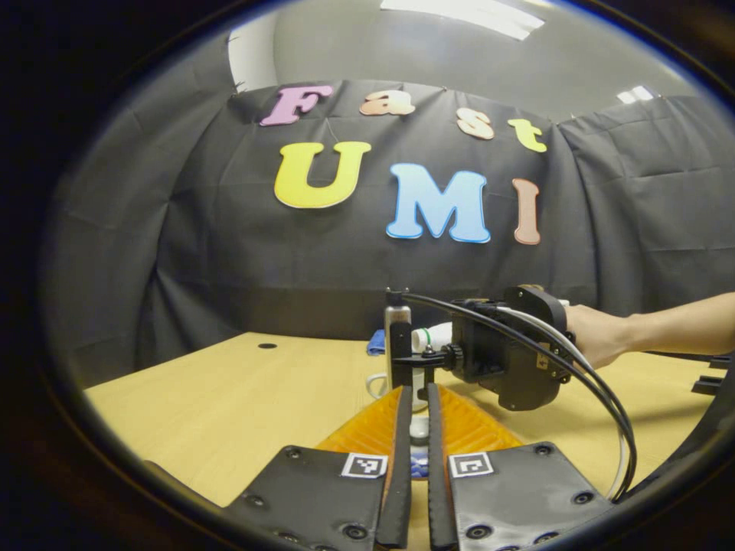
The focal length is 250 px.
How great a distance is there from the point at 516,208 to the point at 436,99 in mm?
774

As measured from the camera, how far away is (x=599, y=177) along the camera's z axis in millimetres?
674

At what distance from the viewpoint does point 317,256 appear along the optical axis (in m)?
0.823

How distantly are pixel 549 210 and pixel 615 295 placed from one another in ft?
1.707

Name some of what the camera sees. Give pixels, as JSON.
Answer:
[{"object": "small white knob", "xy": [419, 430]}]

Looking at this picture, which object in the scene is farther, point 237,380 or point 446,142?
point 446,142

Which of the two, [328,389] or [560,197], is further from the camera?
[560,197]

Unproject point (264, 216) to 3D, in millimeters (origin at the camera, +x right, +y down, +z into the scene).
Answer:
(-394, -245, 839)

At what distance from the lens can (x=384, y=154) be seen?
85.8 centimetres

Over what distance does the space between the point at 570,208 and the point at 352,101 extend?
1192 millimetres

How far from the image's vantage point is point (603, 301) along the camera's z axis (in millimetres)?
642

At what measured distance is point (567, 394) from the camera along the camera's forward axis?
27.9cm

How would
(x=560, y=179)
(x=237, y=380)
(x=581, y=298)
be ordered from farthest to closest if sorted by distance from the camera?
1. (x=560, y=179)
2. (x=581, y=298)
3. (x=237, y=380)

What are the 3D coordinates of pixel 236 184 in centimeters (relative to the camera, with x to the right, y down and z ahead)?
(-56.8, -42.2, 85.4)

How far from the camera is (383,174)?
2.777 feet

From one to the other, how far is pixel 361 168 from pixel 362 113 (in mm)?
377

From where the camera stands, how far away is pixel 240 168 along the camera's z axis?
863 millimetres

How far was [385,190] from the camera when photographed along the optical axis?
0.837 metres
